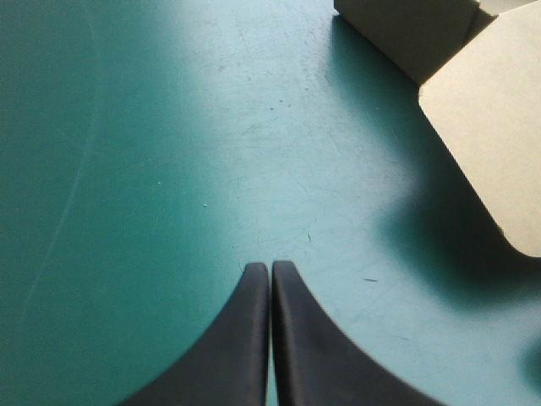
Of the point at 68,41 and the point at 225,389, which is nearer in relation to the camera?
the point at 225,389

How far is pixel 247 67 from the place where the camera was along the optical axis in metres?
0.408

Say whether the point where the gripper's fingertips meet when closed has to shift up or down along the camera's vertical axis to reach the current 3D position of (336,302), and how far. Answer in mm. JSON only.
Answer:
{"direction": "down", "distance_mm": 47}

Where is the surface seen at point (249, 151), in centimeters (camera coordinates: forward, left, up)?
(34.6, 1.4, 2.5)

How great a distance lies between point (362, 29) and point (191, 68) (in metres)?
0.181

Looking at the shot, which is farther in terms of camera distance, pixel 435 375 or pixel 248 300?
pixel 435 375

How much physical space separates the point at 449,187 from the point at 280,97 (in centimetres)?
16.4

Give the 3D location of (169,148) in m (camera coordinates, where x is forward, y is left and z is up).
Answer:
(0.344, 0.080, 0.028)

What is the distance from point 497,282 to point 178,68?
1.050ft

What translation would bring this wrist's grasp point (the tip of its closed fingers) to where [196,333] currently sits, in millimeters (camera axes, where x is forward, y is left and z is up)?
(139, 45, -62)

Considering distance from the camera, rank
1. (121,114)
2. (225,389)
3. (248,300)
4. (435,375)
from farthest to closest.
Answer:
(121,114) > (435,375) > (248,300) > (225,389)

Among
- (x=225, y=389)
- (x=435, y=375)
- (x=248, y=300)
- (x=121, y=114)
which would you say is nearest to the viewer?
(x=225, y=389)

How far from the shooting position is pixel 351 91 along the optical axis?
0.393 metres

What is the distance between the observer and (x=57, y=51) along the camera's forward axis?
0.412 m

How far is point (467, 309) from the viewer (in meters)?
0.273

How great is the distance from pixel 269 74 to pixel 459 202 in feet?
0.670

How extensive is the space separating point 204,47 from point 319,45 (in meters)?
0.117

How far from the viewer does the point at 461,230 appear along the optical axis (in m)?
0.308

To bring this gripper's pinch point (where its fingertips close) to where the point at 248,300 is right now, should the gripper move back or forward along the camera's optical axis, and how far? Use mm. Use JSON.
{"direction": "back", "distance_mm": 28}

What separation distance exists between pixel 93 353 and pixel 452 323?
222 millimetres

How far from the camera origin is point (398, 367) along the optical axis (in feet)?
0.825

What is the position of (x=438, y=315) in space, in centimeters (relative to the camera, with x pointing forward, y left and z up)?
(27.1, -11.0, -8.6)

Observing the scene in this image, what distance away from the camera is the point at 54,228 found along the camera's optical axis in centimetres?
29.8

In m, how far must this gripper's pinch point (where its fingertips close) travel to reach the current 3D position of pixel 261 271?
0.015

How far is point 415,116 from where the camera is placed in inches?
14.76

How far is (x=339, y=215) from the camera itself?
31.2cm
